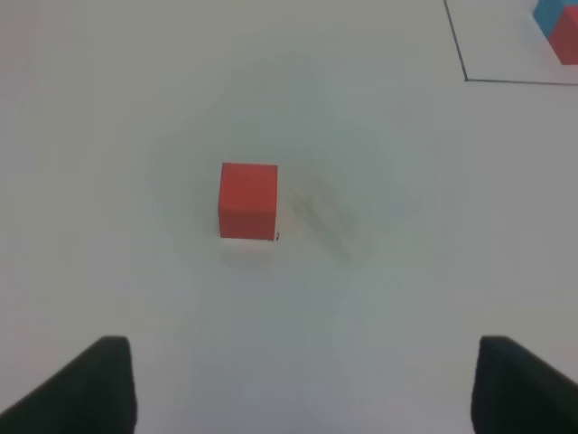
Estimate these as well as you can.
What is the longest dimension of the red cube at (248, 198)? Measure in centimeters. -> It's 5.4 cm long.
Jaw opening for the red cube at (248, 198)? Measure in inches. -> Close to 1.5 in.
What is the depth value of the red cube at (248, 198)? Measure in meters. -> Somewhere near 0.359 m.
